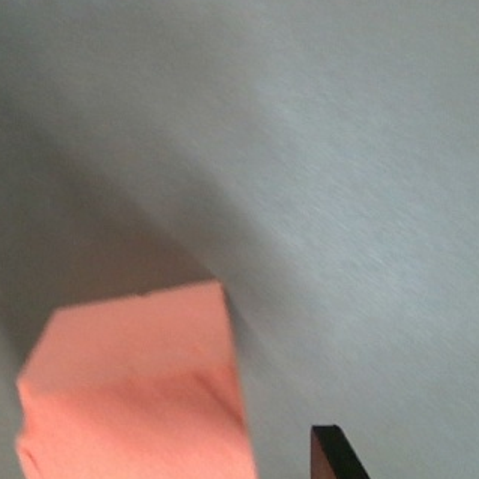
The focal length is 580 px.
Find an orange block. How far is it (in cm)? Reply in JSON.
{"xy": [134, 449], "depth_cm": 14.6}
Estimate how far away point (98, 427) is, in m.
0.14
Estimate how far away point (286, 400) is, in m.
0.21
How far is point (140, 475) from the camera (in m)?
0.15
